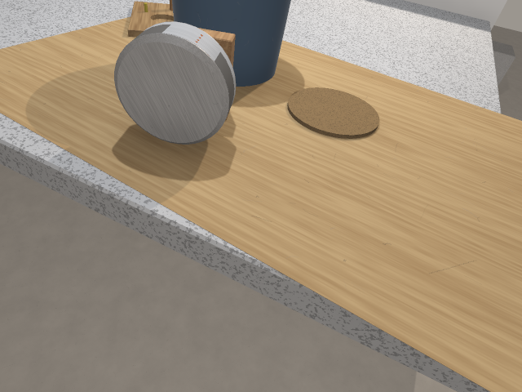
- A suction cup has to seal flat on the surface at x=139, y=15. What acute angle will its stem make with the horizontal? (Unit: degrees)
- approx. 90 degrees
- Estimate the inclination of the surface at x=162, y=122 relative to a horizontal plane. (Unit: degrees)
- approx. 90 degrees
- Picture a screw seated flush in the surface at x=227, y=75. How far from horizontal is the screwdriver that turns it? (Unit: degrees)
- approx. 24 degrees
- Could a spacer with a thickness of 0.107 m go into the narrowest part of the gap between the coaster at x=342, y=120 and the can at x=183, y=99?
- no
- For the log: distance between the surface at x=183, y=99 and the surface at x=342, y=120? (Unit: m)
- approx. 0.162 m
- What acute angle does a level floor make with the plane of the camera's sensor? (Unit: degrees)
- approx. 48 degrees
